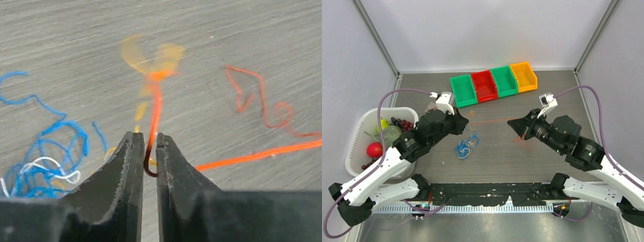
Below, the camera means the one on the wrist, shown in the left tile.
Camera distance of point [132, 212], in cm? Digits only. 9.3
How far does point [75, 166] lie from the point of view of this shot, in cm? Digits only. 39.7
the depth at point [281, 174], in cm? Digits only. 50.8
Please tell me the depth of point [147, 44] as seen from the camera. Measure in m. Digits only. 0.465
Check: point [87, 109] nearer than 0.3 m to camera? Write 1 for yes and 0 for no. 0
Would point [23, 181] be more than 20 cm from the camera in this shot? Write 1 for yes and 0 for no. 1
